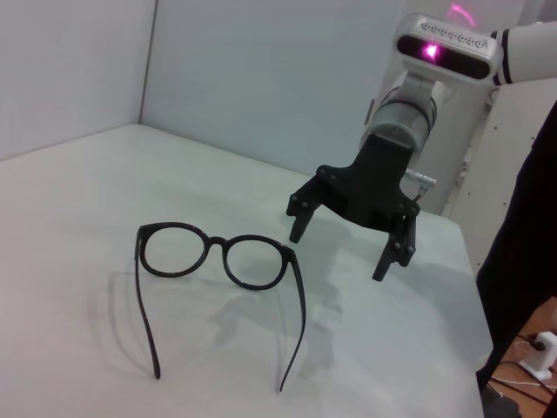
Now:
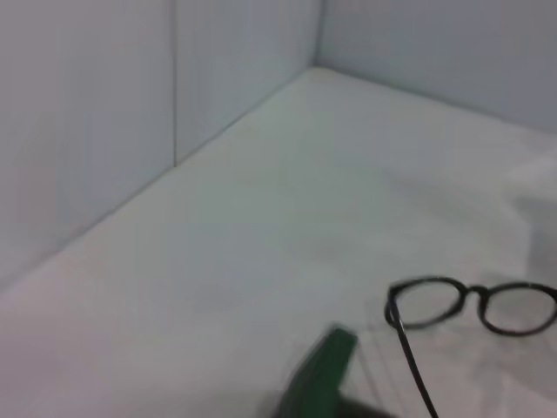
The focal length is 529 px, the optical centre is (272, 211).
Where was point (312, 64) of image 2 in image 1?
[135, 122]
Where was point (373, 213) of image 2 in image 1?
[157, 211]
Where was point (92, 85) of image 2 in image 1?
out of view
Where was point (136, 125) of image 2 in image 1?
out of view
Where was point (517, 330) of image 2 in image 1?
[256, 283]
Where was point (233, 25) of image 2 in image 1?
[42, 57]
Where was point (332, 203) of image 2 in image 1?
[121, 202]
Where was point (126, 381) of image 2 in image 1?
out of view
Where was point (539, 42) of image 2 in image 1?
[308, 109]
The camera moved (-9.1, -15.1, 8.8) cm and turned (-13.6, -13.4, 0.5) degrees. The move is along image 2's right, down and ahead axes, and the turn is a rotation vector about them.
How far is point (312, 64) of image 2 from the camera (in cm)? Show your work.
Match in image 1: (135, 122)
Lens distortion: small
Without the rotation = (135, 122) rotated by (13.6, 13.4, -0.5) degrees = (256, -9)
Shift in y = -9 − 64 = -73 px
Pixels from centre = -9 − 211 = -220 px
Depth = (focal length × move down − pixels from centre × move ahead) / shift = (529 × (-15.1) − (-220) × 8.8) / (-73) = (-7987.9 − (-1936)) / (-73) = -6051.9 / (-73) = 82.9 cm
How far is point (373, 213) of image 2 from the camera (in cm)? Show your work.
Match in image 1: (157, 211)
Lens distortion: small
Without the rotation = (157, 211) rotated by (13.6, 13.4, -0.5) degrees = (281, 84)
Shift in y = 84 − 213 = -129 px
Pixels from centre = 84 − 211 = -127 px
Depth = (focal length × move down − pixels from centre × move ahead) / shift = (529 × (-15.1) − (-127) × 8.8) / (-129) = (-7987.9 − (-1117.6)) / (-129) = -6870.3 / (-129) = 53.3 cm
